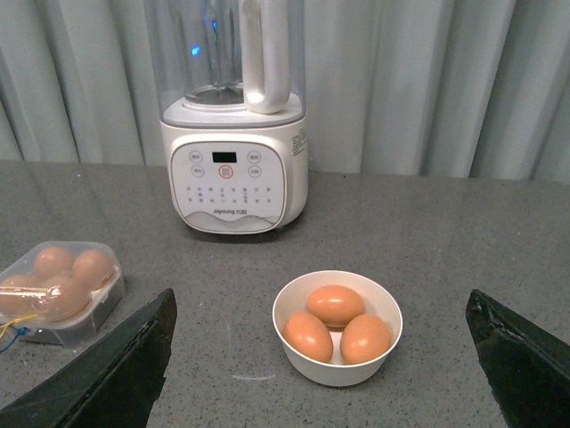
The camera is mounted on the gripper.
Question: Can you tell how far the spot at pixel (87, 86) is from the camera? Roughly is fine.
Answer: 0.66 meters.

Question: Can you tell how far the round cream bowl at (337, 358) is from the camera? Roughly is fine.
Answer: 0.33 meters.

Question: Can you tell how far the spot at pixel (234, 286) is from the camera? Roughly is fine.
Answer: 0.43 meters.

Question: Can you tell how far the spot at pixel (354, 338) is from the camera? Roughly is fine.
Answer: 0.31 meters.

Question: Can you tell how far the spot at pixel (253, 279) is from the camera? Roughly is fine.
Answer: 0.44 meters.

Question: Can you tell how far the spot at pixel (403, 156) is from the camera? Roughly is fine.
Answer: 0.71 meters.

